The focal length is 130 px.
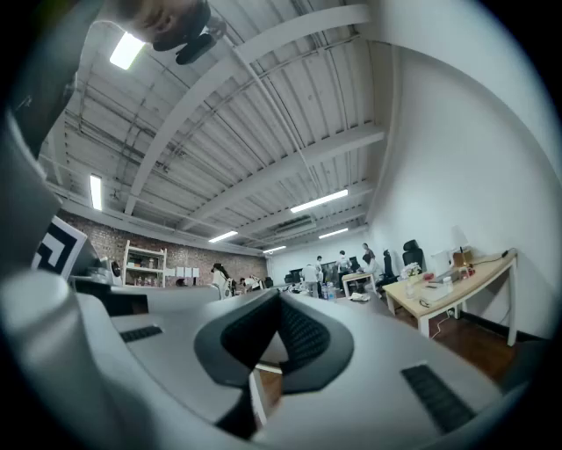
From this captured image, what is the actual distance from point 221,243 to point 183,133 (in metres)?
4.290

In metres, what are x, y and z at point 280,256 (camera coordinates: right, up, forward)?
(-0.062, -1.562, 6.303)

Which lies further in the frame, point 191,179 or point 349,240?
point 349,240

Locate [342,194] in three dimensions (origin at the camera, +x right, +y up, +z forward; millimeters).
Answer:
(1194, 582, 2464)

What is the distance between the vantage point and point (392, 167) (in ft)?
6.357

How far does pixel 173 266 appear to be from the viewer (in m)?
3.302

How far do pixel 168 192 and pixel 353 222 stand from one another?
6406mm

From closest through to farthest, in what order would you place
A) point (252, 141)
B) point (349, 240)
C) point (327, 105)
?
point (327, 105), point (252, 141), point (349, 240)

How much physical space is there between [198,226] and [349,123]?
15.573ft

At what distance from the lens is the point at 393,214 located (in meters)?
2.531

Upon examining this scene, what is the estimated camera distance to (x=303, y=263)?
579.3 cm

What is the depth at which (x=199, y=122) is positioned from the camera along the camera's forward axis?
1323 millimetres

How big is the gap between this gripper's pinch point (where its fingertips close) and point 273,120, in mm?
2117

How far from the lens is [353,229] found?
5192mm

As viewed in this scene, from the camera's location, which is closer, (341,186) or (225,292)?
(225,292)

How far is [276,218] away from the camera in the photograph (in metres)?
4.093

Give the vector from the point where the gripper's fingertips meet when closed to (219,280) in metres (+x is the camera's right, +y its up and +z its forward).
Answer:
(-1.145, -1.006, 2.120)

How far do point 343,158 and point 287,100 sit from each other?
1629 mm

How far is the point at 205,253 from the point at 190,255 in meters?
0.601

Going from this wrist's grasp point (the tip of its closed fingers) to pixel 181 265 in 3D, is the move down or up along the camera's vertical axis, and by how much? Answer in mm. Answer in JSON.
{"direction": "down", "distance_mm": 1291}

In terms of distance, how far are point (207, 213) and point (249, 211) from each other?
1225 mm

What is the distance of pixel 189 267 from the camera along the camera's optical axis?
148.26 inches

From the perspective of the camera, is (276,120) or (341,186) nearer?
(276,120)

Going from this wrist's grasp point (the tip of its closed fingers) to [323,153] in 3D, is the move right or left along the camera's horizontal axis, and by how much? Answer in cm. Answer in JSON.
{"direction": "right", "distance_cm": 65.5}

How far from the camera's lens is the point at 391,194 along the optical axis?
235.8 centimetres

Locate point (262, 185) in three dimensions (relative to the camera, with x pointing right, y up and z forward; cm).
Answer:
(-36.8, 71.1, 240.0)

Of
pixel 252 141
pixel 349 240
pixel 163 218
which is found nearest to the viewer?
pixel 252 141
